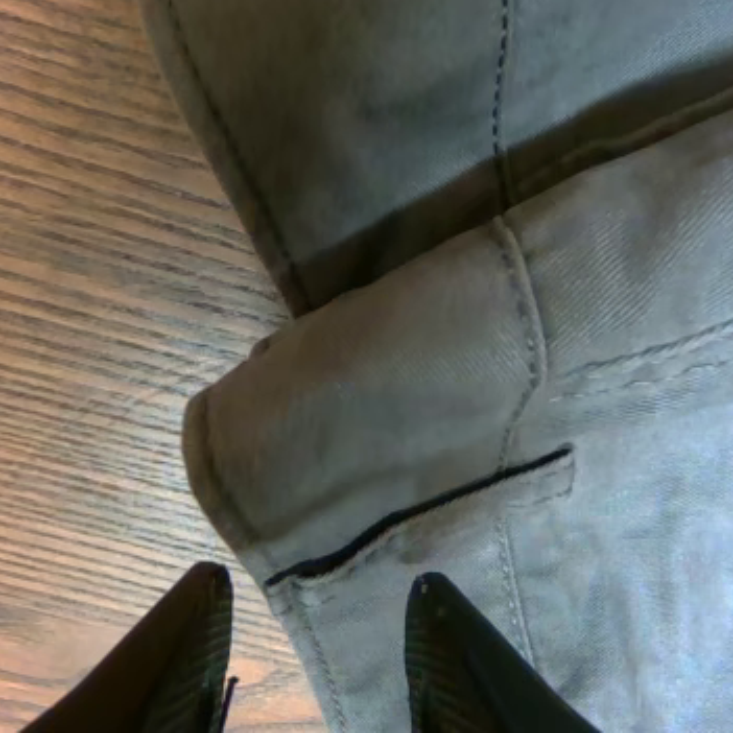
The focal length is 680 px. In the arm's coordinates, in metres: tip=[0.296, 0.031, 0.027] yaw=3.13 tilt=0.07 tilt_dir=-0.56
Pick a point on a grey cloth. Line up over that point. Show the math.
Grey cloth: pixel (610, 193)
Where the gripper would land: (326, 511)
Gap right in the picture: about 0.041 m
Gap up in the picture: about 0.051 m
Picture right, in the arm's axes = (cos(yaw), sin(yaw)) = (cos(3.13), sin(3.13)) = (-1.000, 0.012)
Picture up, in the arm's axes = (-sin(yaw), cos(yaw)) = (-0.012, -1.000)
Move = gap right * picture right + gap up * picture up = 0.041 * (-1.000, 0.012) + 0.051 * (-0.012, -1.000) = (-0.042, -0.051) m
Goal = tip + move = (0.296, 0.031) + (-0.042, -0.051) = (0.254, -0.020) m
Length of the move = sqrt((-0.042)^2 + (-0.051)^2) = 0.066 m
Lined up to begin with (within 0.02 m)? 0.066 >= 0.02, so no
